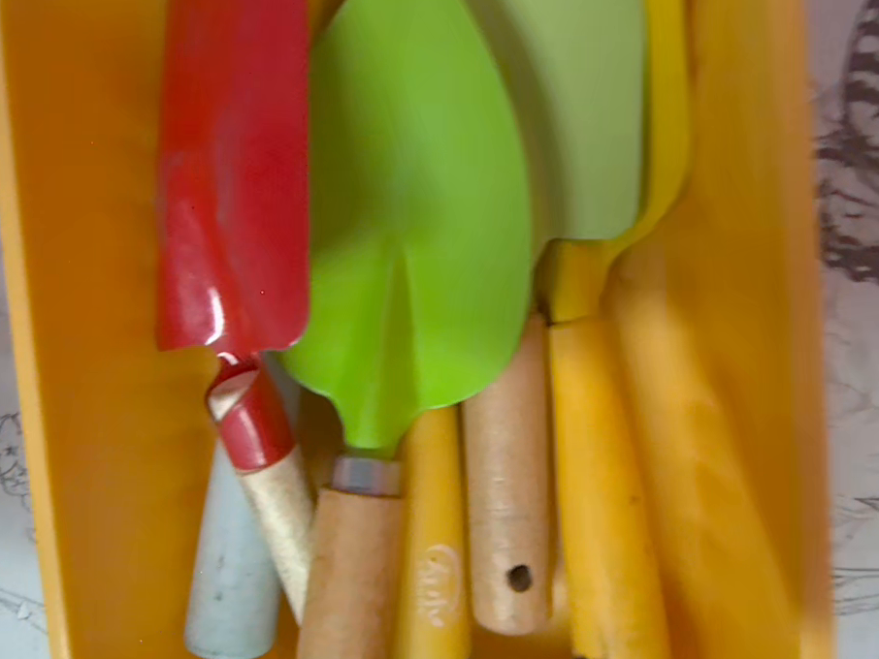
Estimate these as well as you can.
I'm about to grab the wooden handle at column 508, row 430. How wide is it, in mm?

It's about 21 mm across.

